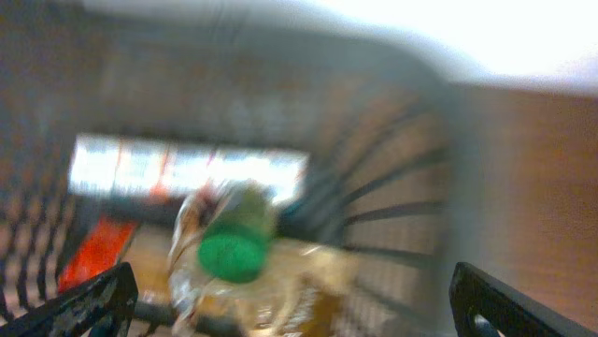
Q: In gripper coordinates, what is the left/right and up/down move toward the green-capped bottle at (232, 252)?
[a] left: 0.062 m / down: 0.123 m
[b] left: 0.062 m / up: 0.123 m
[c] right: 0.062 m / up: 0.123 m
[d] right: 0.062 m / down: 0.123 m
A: a
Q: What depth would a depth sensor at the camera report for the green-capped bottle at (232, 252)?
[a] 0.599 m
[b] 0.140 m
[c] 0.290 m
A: c
